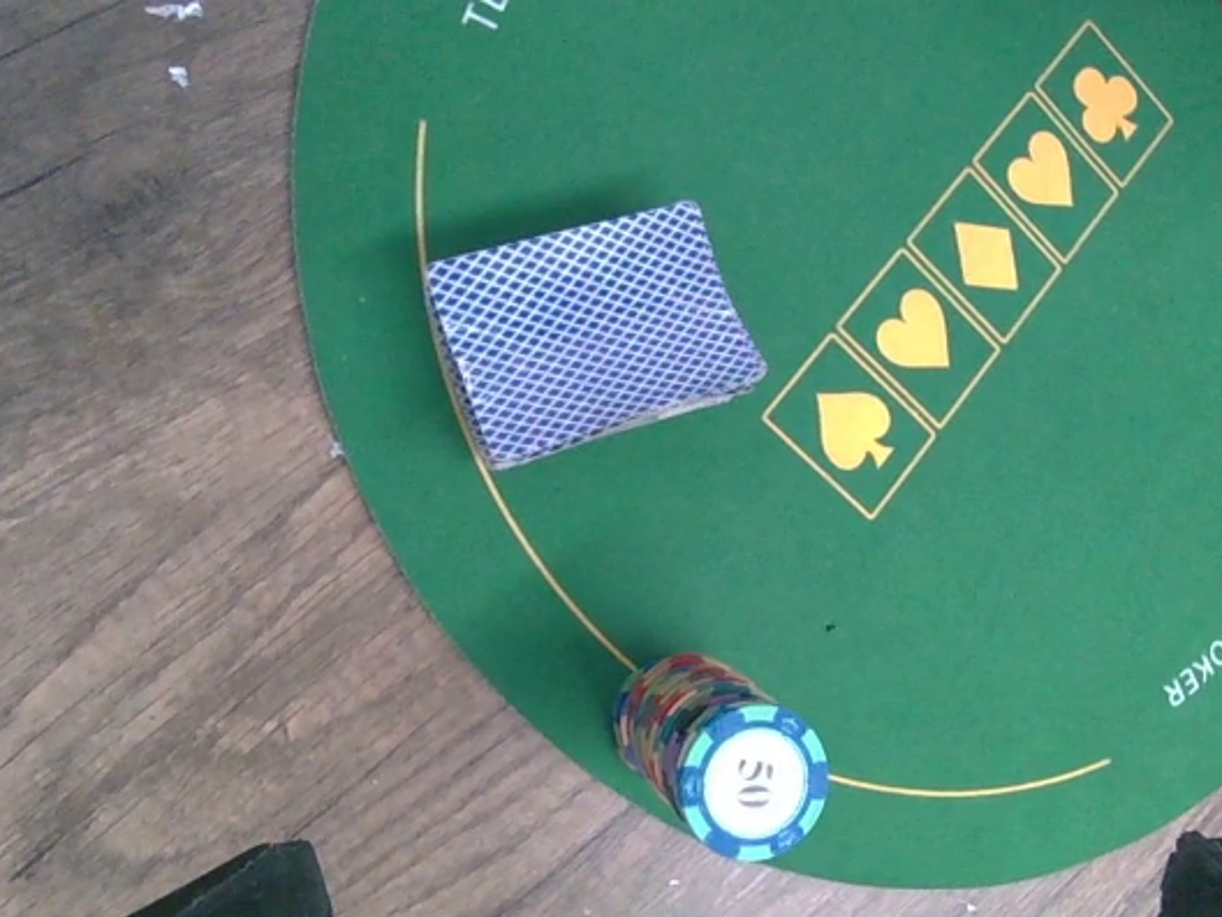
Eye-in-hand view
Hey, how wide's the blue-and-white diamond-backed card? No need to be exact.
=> Roughly 0.06 m.
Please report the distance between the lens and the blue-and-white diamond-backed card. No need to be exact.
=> Roughly 0.27 m.
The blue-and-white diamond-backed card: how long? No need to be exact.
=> Roughly 0.09 m.
